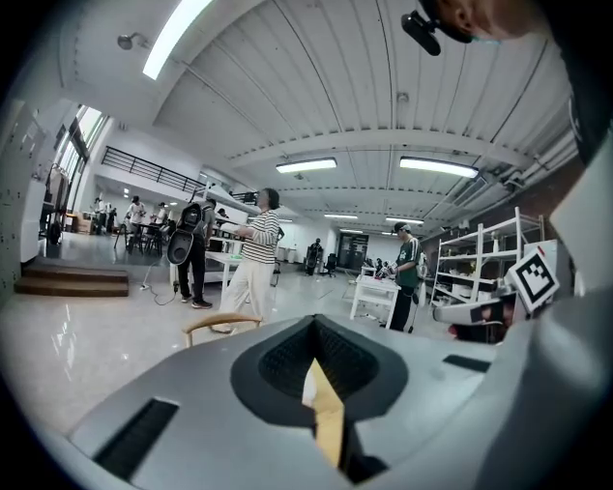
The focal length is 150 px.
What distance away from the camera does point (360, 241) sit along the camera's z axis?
515.5 cm

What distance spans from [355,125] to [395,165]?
4.037 feet

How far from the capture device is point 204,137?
218.8 centimetres

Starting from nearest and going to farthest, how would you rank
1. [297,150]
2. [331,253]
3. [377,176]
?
1. [297,150]
2. [377,176]
3. [331,253]

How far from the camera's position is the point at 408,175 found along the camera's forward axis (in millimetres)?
2503

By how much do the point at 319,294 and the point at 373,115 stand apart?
3741mm

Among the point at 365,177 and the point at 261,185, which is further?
the point at 261,185

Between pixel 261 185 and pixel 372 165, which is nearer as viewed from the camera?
pixel 372 165

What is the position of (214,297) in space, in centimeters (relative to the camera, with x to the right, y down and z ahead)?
(-160.6, 90.7, 222.9)

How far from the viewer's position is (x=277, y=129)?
201.4cm

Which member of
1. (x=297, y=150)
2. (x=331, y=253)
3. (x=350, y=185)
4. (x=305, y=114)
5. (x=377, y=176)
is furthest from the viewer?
(x=331, y=253)

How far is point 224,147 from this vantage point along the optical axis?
2.56 m

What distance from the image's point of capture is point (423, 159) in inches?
60.56

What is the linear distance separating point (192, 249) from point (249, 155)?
226.2 centimetres

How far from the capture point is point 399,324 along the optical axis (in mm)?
1748

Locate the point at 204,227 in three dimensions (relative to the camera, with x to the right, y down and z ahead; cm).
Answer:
(-145.0, -24.7, 183.7)

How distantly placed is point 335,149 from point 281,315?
117.99 inches

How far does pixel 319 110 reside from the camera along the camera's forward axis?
1556 millimetres

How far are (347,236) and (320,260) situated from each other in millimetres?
1354

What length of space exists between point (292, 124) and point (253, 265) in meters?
2.15

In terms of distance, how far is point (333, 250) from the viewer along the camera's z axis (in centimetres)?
536.4

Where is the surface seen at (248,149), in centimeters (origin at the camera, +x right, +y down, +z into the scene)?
(-121.1, -200.1, 262.7)

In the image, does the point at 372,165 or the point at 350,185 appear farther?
the point at 350,185
